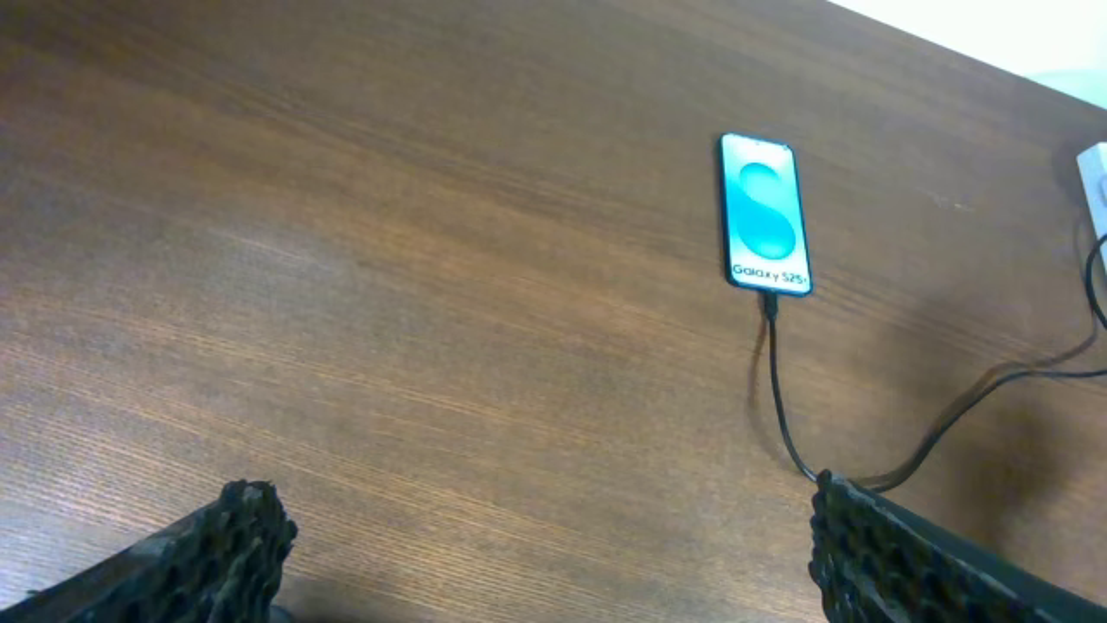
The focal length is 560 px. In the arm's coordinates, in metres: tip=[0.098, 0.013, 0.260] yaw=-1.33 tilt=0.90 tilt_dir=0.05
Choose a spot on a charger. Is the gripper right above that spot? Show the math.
Charger: at (775, 372)
Spot straight below the gripper: (448, 546)
Offset right in the picture ≈ 0.242 m
Offset up in the picture ≈ 0.128 m
Picture right, in the arm's axes = (cos(yaw), sin(yaw)) = (cos(-1.33), sin(-1.33)) = (0.238, -0.971)
Picture up, in the arm's axes = (-sin(yaw), cos(yaw)) = (0.971, 0.238)
Move = offset right * picture right + offset up * picture up = 0.242 * (0.238, -0.971) + 0.128 * (0.971, 0.238) = (0.182, -0.205) m
Goal = tip + move = (0.098, 0.013) + (0.182, -0.205) = (0.280, -0.192) m
Length of the move = sqrt(0.182^2 + (-0.205)^2) = 0.274 m
Lined up (within 0.02 m)? 0.274 >= 0.02, so no
